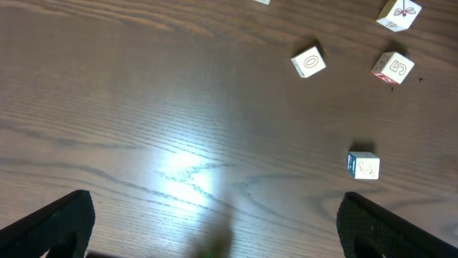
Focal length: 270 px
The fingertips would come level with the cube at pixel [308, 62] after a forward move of 26.5 centimeters.
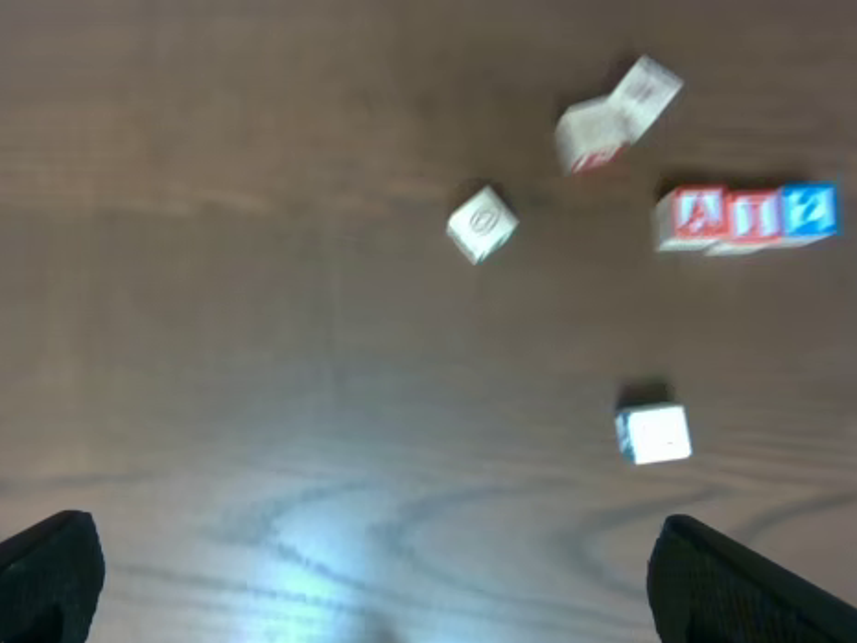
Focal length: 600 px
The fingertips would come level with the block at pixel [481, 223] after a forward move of 28.8 centimeters.
